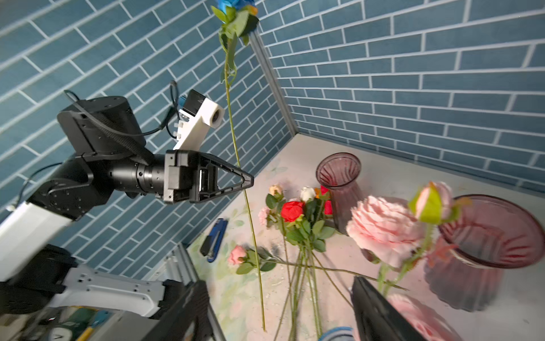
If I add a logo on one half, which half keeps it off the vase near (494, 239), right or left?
Left
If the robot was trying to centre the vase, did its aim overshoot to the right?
No
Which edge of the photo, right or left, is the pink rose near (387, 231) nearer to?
Right
